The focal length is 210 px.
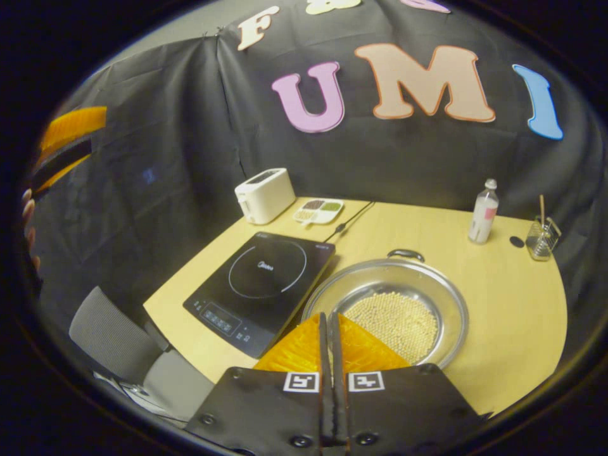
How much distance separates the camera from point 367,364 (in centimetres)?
7.2

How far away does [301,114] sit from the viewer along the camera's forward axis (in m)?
0.65

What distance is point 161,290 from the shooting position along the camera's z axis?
0.53 meters

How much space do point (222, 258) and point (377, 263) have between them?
0.46m

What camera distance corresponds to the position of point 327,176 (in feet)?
2.57

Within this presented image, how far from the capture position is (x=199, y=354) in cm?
32.9

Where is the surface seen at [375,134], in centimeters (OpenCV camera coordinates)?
(22.6, -35.1, 57.3)

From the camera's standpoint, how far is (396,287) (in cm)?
36.4

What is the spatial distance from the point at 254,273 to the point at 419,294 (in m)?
0.36

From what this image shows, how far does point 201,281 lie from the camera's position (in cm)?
53.1

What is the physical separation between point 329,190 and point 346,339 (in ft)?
2.52

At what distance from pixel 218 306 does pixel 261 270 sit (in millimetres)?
143

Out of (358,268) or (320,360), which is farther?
(358,268)

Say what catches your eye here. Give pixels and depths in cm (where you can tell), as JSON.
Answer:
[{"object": "white toaster", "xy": [265, 195], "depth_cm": 69.8}, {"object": "shallow steel pot", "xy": [426, 297], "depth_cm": 32.4}, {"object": "grey chair", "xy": [109, 335]}, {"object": "black induction cooktop", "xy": [265, 278], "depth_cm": 43.1}, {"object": "stick", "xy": [543, 211]}, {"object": "bottle", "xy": [483, 212], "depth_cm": 36.6}]

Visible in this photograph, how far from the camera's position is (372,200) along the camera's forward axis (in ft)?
2.45

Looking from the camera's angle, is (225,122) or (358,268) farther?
(225,122)

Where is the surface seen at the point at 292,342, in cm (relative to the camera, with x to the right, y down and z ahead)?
(-0.8, 7.2, 9.6)

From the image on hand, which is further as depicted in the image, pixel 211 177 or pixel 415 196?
pixel 211 177
